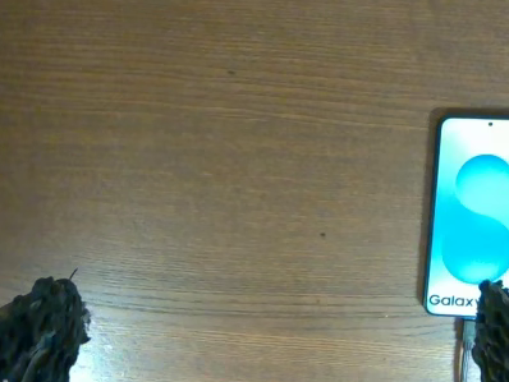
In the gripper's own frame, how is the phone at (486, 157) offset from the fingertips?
0.151 m right, 0.065 m down, 0.212 m forward
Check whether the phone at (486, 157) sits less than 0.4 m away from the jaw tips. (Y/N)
Y
